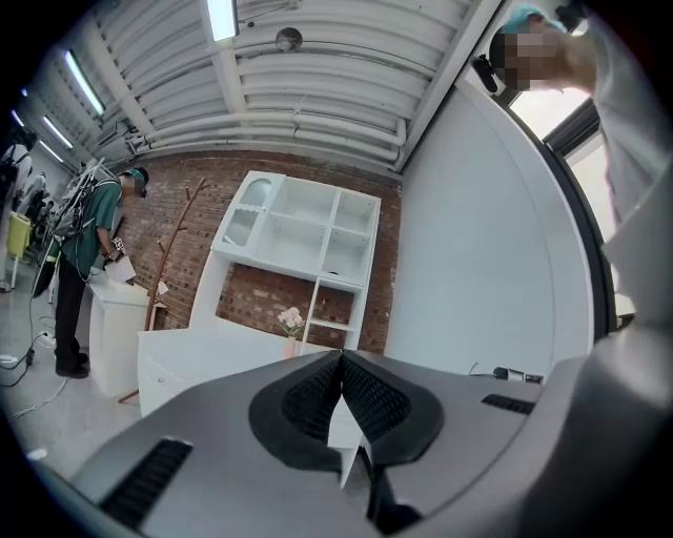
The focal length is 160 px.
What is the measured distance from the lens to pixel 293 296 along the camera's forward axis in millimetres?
1045

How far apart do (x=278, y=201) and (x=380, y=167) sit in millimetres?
1076

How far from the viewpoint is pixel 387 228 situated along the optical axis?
131.7 cm

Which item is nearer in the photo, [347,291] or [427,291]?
[427,291]

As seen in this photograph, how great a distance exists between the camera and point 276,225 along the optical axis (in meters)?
1.034

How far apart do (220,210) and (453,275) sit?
1.698 meters

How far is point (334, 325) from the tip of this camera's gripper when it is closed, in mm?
803

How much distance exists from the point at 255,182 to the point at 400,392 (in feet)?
4.069

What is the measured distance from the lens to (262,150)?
4.411 feet

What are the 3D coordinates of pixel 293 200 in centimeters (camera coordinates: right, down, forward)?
(-33.5, -54.4, 114.0)

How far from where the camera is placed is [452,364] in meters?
0.526

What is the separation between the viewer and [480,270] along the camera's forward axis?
0.514 meters

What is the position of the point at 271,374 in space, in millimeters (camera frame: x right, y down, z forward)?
(-33, 52, 69)

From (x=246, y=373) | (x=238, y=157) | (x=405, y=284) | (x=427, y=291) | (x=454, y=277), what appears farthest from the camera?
(x=238, y=157)

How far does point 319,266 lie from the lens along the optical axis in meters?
0.878

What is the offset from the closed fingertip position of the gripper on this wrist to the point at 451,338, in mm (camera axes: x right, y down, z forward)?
(487, 242, 468)

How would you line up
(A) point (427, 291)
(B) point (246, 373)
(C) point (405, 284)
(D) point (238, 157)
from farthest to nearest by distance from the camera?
(D) point (238, 157)
(C) point (405, 284)
(A) point (427, 291)
(B) point (246, 373)

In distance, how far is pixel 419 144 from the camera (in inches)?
47.31

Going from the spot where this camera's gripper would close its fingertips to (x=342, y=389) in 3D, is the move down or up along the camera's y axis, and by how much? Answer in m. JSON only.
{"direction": "down", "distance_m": 0.031}

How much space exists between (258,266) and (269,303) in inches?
10.18

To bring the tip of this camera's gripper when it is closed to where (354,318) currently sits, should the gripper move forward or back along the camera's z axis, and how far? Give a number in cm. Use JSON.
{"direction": "forward", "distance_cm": 78.1}

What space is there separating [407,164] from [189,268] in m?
2.238

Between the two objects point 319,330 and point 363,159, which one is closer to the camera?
point 319,330

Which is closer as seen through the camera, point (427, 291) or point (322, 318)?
point (427, 291)

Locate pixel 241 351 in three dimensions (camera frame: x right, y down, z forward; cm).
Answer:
(-60.1, 50.3, 84.7)

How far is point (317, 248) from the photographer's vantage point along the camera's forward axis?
112.2 cm
